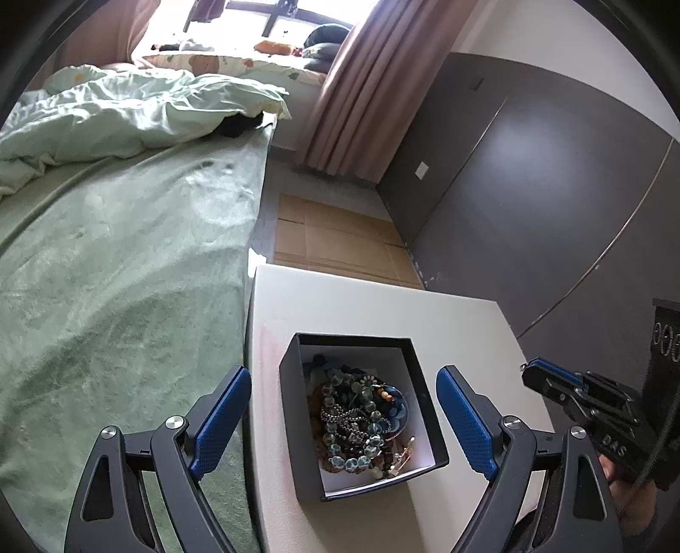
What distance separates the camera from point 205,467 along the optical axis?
6.1 centimetres

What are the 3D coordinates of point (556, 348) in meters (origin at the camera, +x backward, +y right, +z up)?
(-0.567, 0.629, -0.154)

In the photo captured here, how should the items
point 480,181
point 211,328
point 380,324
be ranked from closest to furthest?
point 211,328, point 380,324, point 480,181

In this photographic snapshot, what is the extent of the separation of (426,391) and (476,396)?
0.118 metres

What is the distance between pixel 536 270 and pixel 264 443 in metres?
0.864

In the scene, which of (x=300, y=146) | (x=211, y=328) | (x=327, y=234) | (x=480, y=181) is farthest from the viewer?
(x=300, y=146)

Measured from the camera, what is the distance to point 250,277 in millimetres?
295

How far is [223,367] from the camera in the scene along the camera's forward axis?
0.203 metres

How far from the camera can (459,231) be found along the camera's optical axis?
101.6cm

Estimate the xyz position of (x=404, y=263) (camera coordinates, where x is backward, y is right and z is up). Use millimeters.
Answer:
(-1268, 309, 159)

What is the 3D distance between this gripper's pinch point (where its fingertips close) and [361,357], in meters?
0.086

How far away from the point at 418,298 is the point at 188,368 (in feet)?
1.007

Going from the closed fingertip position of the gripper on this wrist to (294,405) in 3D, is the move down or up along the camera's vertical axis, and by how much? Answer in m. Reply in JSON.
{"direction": "down", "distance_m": 0.041}

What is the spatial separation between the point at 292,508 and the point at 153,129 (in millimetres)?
625

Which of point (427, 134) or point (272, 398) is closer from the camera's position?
point (272, 398)

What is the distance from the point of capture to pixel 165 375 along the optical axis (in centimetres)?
17.2

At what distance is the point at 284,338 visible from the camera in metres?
0.244

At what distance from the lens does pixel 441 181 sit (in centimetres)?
114.1

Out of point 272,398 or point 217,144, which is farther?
point 217,144

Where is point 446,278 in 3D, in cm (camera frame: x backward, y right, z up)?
(-106.8, 44.9, 7.4)

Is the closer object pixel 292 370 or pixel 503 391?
pixel 292 370

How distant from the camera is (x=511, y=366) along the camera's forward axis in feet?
1.151

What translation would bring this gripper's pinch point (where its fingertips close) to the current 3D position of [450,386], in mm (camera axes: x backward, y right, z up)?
(34, 44, -2)

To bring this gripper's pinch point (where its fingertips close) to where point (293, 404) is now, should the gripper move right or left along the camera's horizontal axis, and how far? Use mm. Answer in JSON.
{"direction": "left", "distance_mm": 34}

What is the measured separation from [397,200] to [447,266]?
2.090ft

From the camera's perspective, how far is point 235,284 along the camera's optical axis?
26.9 cm

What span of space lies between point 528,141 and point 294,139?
4.413 ft
